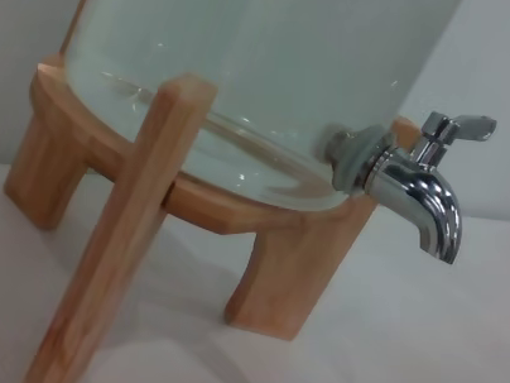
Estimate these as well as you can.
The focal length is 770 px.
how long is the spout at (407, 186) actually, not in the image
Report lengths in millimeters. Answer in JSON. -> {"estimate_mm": 42}
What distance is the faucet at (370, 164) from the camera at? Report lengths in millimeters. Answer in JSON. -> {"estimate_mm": 300}
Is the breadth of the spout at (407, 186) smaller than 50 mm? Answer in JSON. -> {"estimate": true}
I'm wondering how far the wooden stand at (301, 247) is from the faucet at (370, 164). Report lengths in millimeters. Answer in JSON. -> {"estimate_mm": 82}
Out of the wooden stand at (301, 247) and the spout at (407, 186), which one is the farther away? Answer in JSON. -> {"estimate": "wooden stand"}
